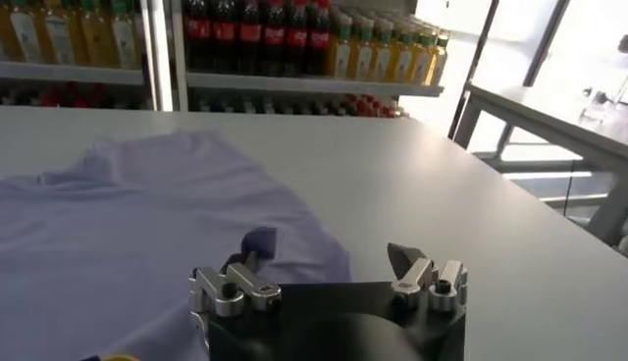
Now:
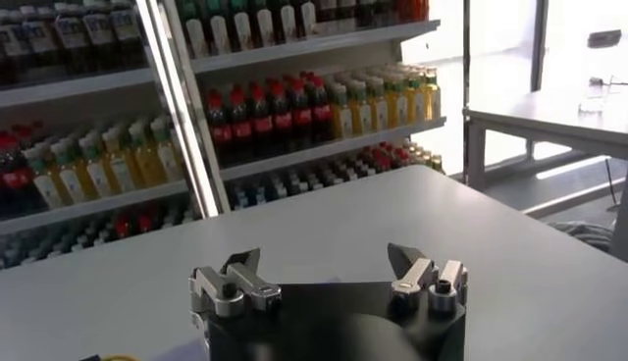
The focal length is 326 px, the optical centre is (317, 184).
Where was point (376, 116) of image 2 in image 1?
[375, 63]
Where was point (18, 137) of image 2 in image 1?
out of view
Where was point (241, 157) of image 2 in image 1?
[215, 64]
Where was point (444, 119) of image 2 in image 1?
[440, 89]
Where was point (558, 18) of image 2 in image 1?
[571, 25]
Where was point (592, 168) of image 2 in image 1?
[550, 181]
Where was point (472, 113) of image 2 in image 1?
[474, 89]
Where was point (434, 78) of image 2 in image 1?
[445, 42]
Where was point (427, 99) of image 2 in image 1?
[431, 62]
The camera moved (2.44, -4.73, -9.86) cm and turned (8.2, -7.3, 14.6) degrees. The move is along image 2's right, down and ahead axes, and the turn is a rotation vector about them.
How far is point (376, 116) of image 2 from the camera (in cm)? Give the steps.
Same point in image 1: (375, 63)
Lens distortion: small
With the camera's turn undone = (375, 63) rotated by (-8.2, 7.3, -14.6) degrees = (389, 96)
Parallax in y = 96 − 116 = -20 px
Pixels from centre = 96 − 184 = -88 px
Depth = (focal length × move down − pixels from centre × move ahead) ÷ parallax = (326 × (-4.73) − (-88) × (-9.86)) ÷ (-20) = (-1541.98 − 867.68) ÷ (-20) = -2409.66 ÷ (-20) = 120.5 cm
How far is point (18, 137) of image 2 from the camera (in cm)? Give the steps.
Same point in image 1: out of view, so can't triangulate
Estimated depth ≈ 101.8 cm
